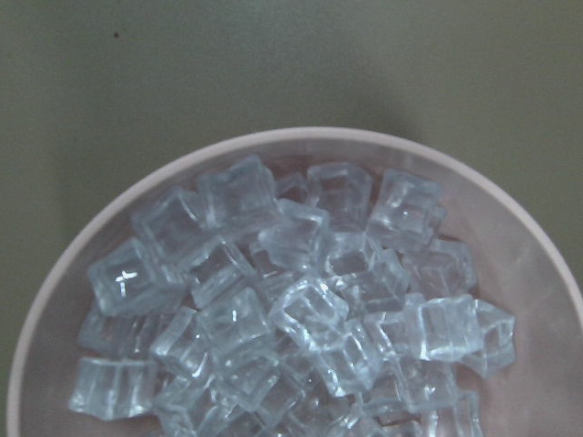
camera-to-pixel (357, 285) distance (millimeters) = 183
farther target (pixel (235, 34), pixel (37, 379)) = pixel (235, 34)
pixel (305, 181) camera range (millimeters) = 160
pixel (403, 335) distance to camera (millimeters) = 180
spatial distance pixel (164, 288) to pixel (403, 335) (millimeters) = 100
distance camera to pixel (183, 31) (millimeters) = 216
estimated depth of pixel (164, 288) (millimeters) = 160
